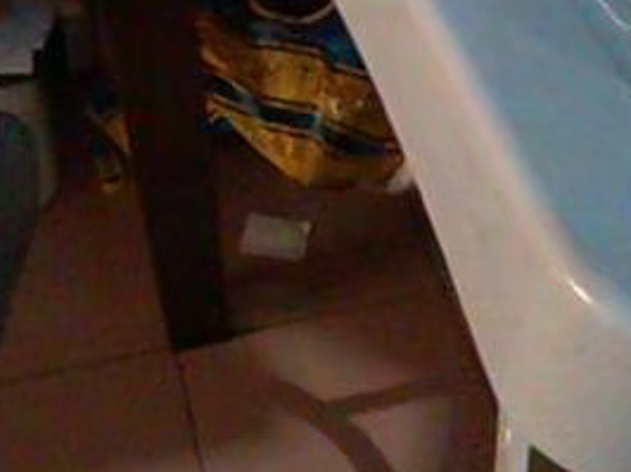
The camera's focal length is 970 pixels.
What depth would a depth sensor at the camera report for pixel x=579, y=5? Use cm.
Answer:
17.5 cm.
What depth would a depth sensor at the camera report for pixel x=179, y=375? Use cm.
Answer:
87.6 cm.
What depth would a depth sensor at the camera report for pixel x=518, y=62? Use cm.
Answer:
16.5 cm.
